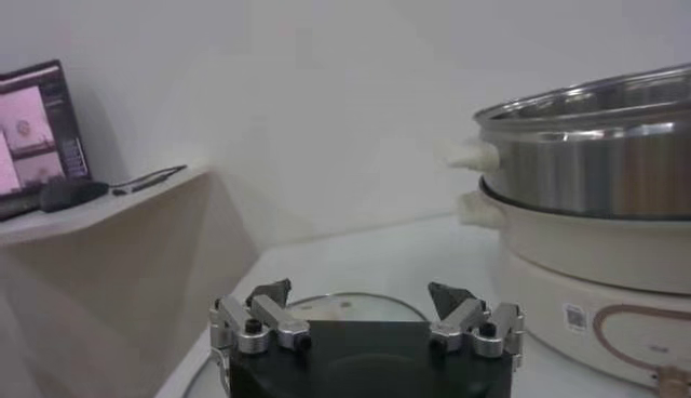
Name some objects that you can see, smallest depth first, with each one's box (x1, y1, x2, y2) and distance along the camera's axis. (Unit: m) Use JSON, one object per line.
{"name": "stainless steel steamer pot", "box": [475, 64, 691, 221], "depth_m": 0.227}
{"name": "white electric cooker", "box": [447, 65, 691, 397], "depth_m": 0.250}
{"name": "black computer mouse", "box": [40, 178, 109, 213], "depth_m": 0.528}
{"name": "laptop", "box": [0, 61, 91, 221], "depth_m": 0.718}

